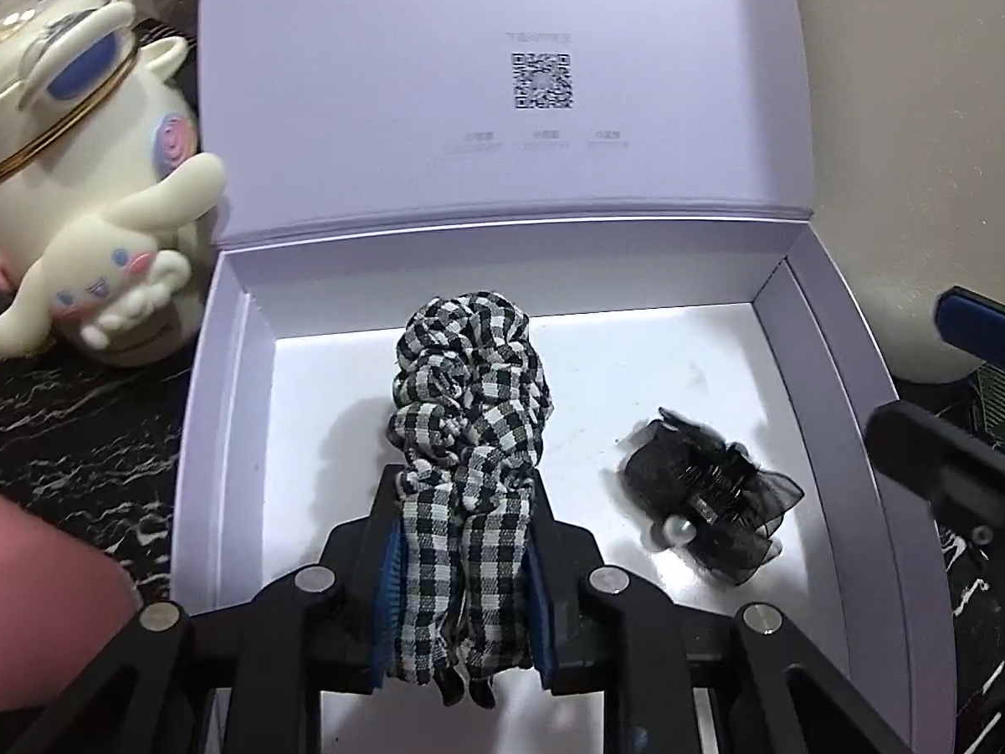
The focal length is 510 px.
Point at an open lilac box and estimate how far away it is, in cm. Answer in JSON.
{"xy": [844, 370], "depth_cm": 15.1}
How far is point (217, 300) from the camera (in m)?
0.152
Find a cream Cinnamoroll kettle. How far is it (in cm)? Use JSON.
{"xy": [66, 135], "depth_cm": 10.7}
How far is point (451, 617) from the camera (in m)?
0.092
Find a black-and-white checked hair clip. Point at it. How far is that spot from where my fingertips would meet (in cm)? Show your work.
Where the fingertips would meet: pixel (454, 483), depth: about 13.1 cm
Black-and-white checked hair clip: pixel (468, 428), depth: about 10.2 cm
Forward = object depth - fingertip depth = 10.2 - 13.1 = -2.9 cm
Right of the fingertips: about 0.3 cm
Down from the fingertips: about -1.9 cm
Straight-line distance = sqrt(forward^2 + right^2 + down^2) = sqrt((-2.9)^2 + 0.3^2 + (-1.9)^2) = 3.5 cm
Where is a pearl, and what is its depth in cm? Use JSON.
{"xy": [678, 532], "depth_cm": 14.8}
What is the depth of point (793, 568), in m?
0.150
